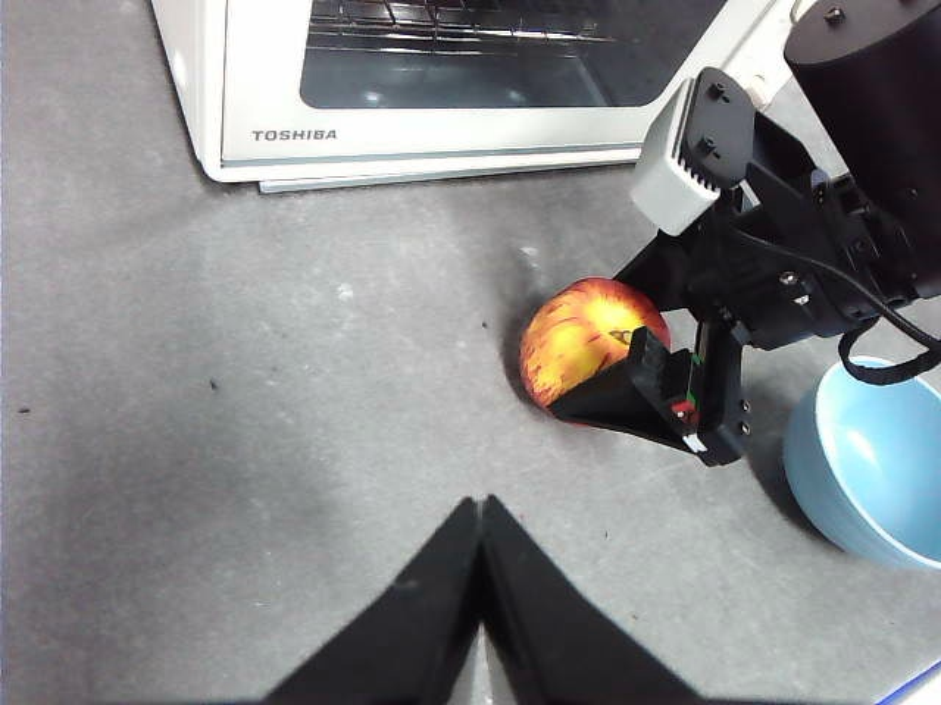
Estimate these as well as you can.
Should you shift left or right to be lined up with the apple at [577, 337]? Right
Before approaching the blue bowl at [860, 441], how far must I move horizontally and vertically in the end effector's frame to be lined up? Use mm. 241 mm to the right, 132 mm down
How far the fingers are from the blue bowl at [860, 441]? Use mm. 390 mm
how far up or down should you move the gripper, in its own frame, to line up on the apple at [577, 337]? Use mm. 35 mm down
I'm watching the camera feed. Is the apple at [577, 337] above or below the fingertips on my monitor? Above
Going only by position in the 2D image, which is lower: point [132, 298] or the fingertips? The fingertips
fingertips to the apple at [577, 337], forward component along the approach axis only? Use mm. 202 mm
